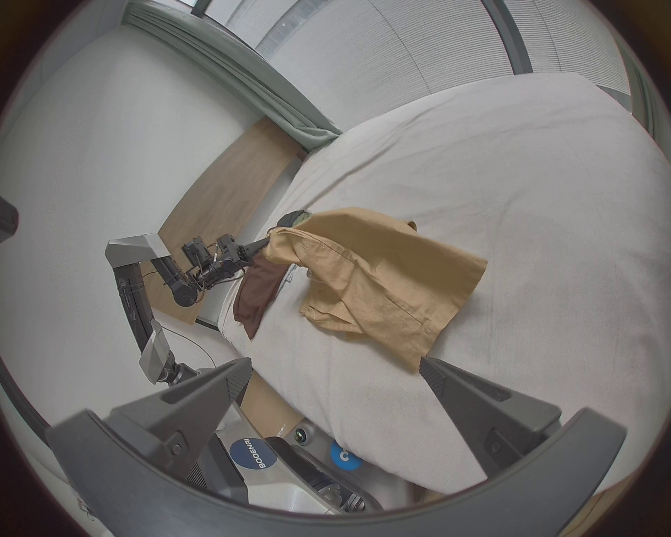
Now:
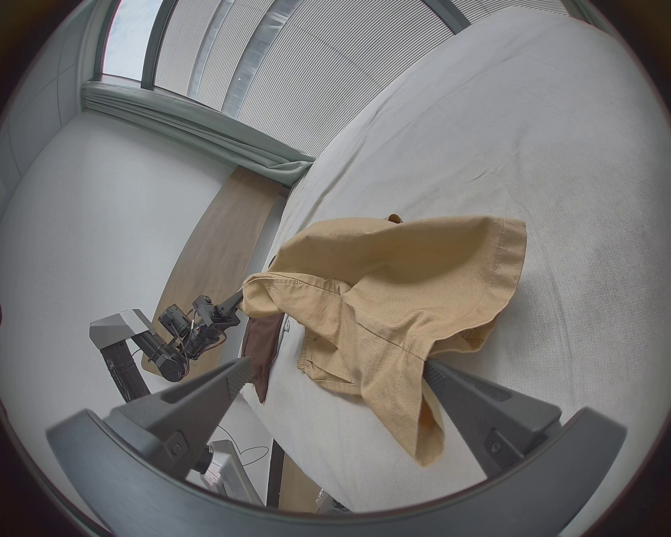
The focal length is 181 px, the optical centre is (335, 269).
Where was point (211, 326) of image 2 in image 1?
[236, 262]
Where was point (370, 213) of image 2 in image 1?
[389, 210]
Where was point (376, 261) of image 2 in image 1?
[391, 247]
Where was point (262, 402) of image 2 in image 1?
[251, 338]
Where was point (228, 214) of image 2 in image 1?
[243, 161]
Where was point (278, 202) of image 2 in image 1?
[293, 163]
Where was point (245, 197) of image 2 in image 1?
[264, 148]
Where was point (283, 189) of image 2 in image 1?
[301, 151]
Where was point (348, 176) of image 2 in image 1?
[375, 168]
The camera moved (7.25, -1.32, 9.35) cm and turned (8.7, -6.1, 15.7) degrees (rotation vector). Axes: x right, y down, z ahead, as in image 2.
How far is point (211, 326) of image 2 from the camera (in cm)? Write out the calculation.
Same point in image 1: (236, 262)
Lens distortion: too large to triangulate
Depth ~ 30.0 cm
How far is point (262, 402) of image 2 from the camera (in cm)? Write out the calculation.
Same point in image 1: (251, 338)
Lens distortion: too large to triangulate
Depth ~ 43.1 cm
